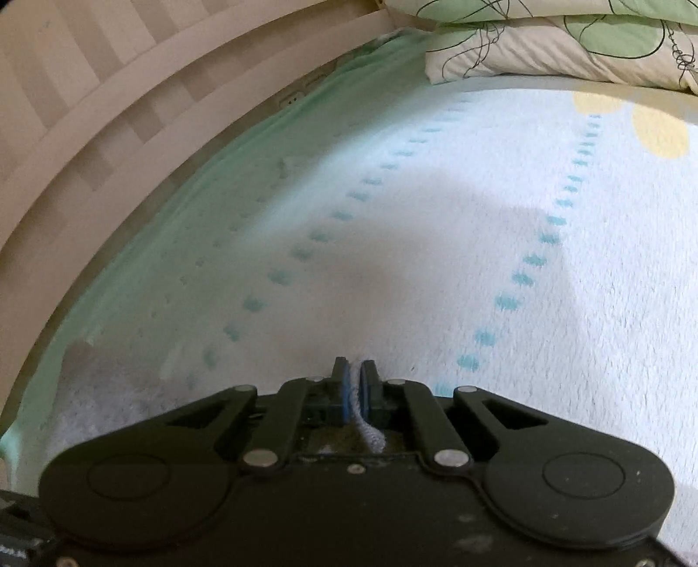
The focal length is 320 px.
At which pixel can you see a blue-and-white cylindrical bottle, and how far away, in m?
This photo doesn't show any blue-and-white cylindrical bottle.
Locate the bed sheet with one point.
(436, 217)
